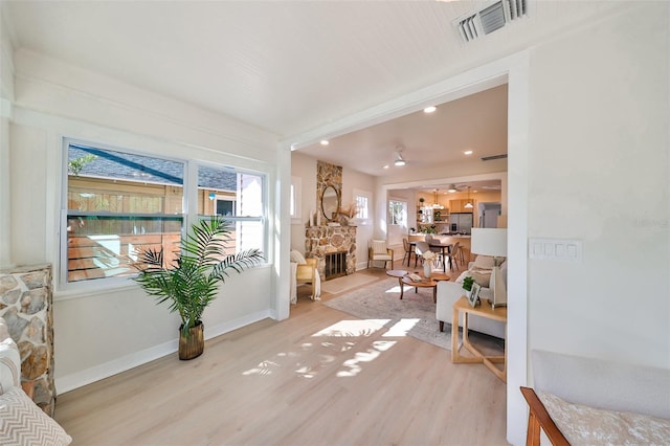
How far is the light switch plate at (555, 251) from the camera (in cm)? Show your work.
Opposite edges: (528, 248), (583, 250)
True size: about 31.8 cm
Size in the image = sqrt((583 - 528)^2 + (250 - 248)^2) = 55 px
Focal length: about 240 px
Depth = focal length * true size / size in the image = 240 * 31.8 / 55 = 138.8 cm
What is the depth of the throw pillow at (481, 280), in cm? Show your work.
Opposite edges: (469, 274), (491, 274)
True size: about 26.0 cm
Size in the image = 491 - 469 = 22 px
Depth = focal length * true size / size in the image = 240 * 26.0 / 22 = 283.6 cm
